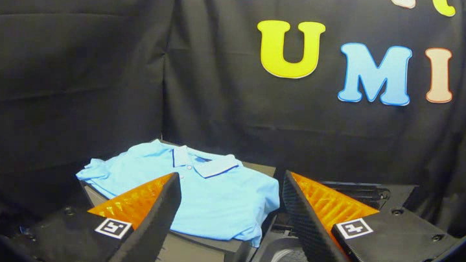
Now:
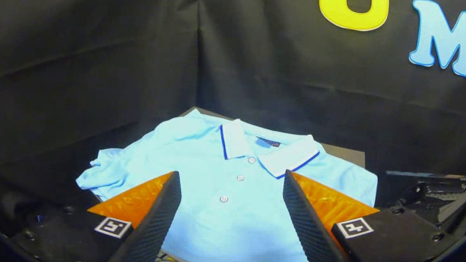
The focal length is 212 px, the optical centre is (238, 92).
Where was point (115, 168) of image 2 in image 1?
[102, 168]
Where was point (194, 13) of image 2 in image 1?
[160, 66]
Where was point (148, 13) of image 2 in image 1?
[124, 64]
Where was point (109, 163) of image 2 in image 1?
[98, 165]
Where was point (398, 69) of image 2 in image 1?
[330, 106]
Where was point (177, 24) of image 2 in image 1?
[146, 75]
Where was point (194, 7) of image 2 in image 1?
[160, 61]
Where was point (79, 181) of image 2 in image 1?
[77, 176]
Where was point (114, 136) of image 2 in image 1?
hidden
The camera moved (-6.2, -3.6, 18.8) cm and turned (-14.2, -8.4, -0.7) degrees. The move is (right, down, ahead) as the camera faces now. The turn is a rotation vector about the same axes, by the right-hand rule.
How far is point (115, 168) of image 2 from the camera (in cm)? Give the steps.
Same point in image 1: (102, 168)
Lens distortion: too large to triangulate
Depth ≈ 25.6 cm
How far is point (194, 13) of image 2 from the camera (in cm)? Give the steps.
Same point in image 1: (160, 66)
Lens distortion: too large to triangulate
Depth ≈ 83.6 cm
